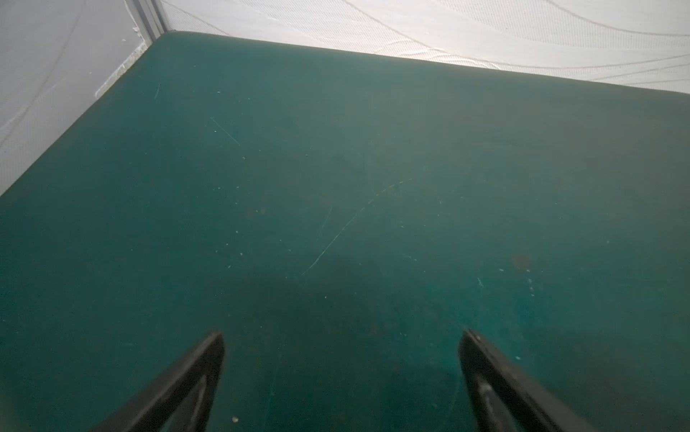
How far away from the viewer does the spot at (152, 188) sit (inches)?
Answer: about 8 inches
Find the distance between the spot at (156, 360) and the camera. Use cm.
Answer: about 14 centimetres
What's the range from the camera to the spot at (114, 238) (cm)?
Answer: about 17 centimetres
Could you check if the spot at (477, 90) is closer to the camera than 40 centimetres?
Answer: yes
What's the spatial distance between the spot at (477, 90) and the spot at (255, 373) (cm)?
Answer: about 37 centimetres
